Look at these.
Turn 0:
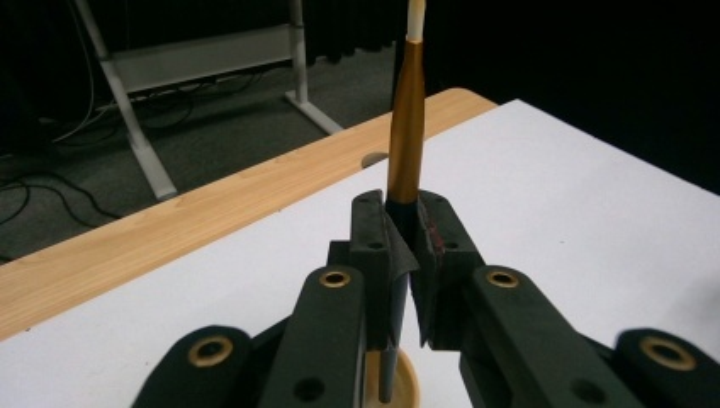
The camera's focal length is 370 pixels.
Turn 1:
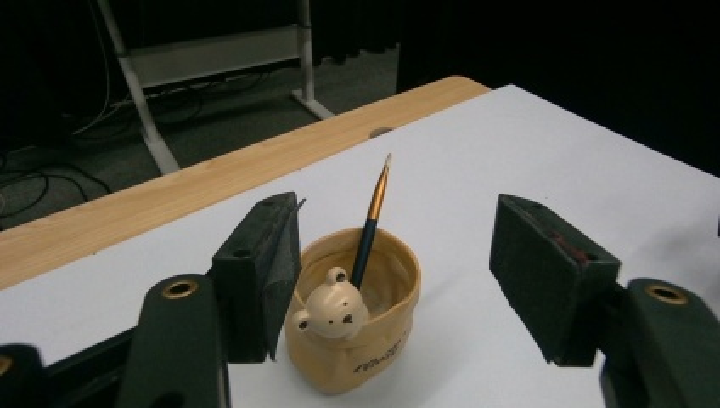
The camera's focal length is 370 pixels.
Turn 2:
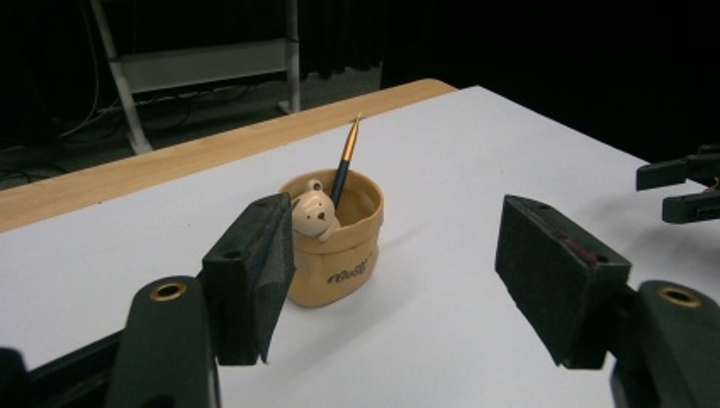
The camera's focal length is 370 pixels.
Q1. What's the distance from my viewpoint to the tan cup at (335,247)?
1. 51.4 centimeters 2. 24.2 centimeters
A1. 2

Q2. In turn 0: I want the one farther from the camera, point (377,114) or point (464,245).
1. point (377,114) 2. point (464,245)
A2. 1

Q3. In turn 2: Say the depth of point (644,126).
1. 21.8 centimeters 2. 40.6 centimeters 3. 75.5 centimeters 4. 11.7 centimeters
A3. 3

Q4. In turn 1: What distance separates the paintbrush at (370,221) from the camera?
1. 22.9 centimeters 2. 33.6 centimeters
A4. 1

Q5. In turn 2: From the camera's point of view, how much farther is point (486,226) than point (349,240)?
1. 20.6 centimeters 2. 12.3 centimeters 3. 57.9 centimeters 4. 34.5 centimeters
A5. 2

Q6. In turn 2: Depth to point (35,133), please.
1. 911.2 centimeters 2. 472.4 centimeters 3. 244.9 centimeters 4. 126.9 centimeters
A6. 4

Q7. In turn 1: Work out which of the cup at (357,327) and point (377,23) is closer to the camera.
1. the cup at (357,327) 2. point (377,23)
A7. 1

